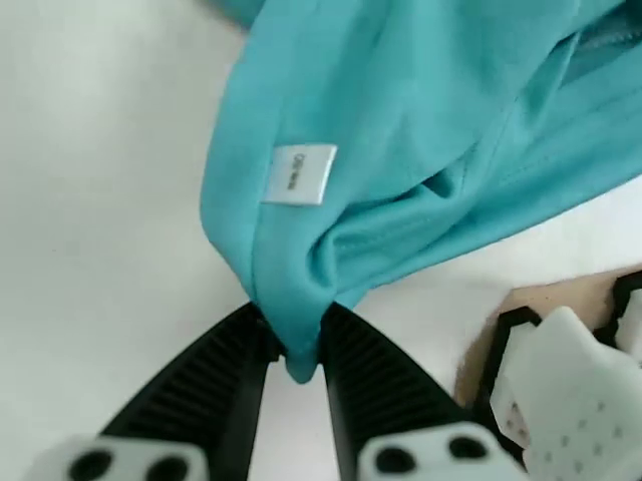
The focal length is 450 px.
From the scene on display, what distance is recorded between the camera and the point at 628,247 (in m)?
0.198

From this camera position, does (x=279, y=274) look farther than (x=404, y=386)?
Yes

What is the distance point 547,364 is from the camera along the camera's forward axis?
0.180m

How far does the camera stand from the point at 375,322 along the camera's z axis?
22.8 cm

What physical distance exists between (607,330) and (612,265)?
3.7cm

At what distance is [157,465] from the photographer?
0.070m

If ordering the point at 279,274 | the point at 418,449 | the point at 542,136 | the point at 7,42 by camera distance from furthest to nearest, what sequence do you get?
the point at 7,42
the point at 542,136
the point at 279,274
the point at 418,449

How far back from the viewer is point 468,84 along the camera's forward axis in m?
0.144

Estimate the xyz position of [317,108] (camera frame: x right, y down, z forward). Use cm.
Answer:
(-0.1, -4.1, 13.9)

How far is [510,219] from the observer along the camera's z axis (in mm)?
171

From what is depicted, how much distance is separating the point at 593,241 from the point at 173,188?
193 mm

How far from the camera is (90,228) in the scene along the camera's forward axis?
0.760 feet

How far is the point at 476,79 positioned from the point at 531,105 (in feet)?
0.096

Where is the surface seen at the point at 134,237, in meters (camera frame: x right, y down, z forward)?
(-0.093, -0.001, 0.230)

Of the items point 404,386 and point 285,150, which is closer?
point 404,386

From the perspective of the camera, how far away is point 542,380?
179 millimetres

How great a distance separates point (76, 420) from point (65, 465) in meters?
0.248
